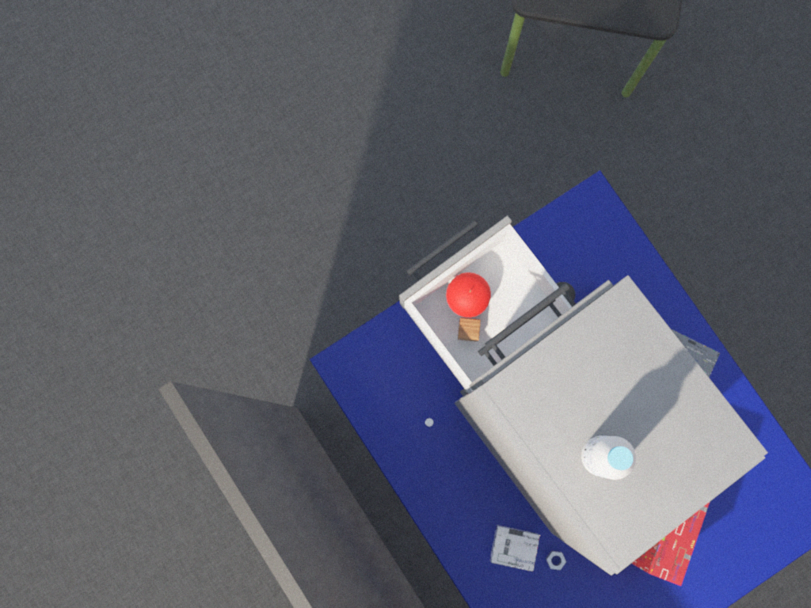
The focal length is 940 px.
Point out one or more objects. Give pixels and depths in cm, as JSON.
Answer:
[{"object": "block", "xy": [469, 329], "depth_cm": 170.1}, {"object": "nut", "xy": [561, 562], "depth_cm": 181.5}]

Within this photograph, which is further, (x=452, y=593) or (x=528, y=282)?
(x=452, y=593)

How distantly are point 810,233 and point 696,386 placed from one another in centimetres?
176.2

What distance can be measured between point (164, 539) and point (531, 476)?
1.665 meters

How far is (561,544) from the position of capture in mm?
1833

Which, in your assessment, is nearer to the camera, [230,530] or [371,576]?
[371,576]

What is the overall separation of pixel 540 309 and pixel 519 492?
56.1cm

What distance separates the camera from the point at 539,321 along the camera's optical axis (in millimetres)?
1741

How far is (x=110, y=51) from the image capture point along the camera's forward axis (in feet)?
9.642

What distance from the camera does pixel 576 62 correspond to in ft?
9.616

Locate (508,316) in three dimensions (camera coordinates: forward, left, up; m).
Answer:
(1.742, -0.191, -0.023)

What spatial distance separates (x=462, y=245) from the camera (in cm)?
285.5

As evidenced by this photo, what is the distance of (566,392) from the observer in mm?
1330

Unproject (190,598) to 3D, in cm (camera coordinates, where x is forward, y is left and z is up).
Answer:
(271.8, 61.9, -84.7)

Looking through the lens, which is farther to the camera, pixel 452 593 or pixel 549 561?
pixel 452 593

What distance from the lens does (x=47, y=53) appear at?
2.938m

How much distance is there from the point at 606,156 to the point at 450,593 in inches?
54.56

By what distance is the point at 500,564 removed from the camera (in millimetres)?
1828
